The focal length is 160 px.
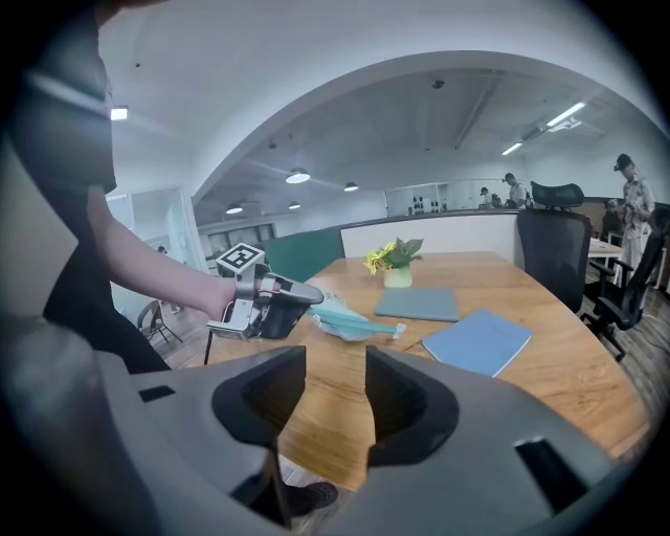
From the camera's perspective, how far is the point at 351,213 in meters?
5.075

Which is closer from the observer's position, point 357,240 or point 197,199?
point 357,240

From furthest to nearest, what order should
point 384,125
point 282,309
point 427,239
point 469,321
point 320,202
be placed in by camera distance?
1. point 320,202
2. point 384,125
3. point 427,239
4. point 469,321
5. point 282,309

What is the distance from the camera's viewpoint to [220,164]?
1576 millimetres

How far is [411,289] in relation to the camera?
19.61 inches

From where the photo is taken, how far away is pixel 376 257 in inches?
21.44

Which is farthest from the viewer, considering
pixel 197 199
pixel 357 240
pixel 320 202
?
pixel 320 202

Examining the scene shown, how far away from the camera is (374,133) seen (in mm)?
2809

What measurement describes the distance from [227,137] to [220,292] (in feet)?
7.525

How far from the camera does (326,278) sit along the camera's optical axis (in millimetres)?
791

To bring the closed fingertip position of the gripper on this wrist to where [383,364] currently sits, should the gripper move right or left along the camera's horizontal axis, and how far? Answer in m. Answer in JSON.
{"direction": "right", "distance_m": 0.034}

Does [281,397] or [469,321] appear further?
[469,321]

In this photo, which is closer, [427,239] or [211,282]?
[211,282]

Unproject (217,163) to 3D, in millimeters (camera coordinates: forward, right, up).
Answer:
(1564, -1579, 1397)

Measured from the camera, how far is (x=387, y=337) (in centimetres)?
33.4

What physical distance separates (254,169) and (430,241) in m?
4.066

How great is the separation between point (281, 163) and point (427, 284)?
13.669 feet

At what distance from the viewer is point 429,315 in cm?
35.6

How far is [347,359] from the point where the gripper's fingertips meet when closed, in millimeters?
236

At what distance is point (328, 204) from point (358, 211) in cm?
103.7

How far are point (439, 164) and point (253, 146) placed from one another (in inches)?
208.59

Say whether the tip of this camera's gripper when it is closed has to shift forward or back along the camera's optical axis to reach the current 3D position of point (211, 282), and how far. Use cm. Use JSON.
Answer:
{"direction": "forward", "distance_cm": 10.2}

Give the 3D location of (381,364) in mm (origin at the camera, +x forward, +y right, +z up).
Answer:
(83, 27, -57)

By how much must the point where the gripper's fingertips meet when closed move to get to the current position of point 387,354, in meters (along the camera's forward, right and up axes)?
(-0.017, 0.039, -0.001)

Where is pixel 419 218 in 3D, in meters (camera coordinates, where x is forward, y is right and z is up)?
(0.833, 0.482, 0.296)

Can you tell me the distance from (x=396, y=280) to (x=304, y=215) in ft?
16.172

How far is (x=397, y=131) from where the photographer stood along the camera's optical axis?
277.2 centimetres
